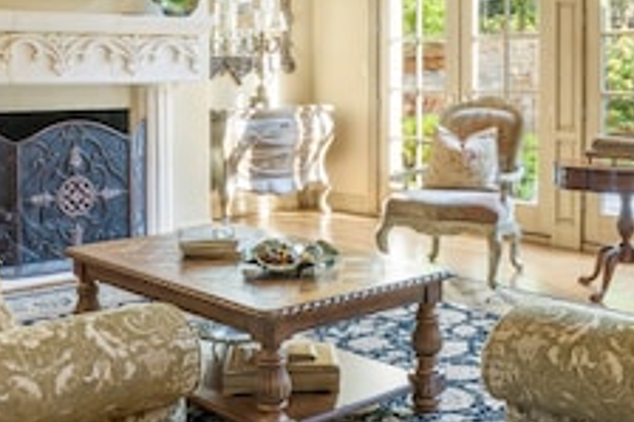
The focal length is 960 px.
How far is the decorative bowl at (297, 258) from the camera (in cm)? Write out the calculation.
Opposite edges: (243, 258), (339, 258)
Physical span ~ 32.0 cm
Span in pixels = 339 - 243 = 96 px
Distance = focal length * physical span / span in pixels = 960 * 32.0 / 96 = 320.0 cm
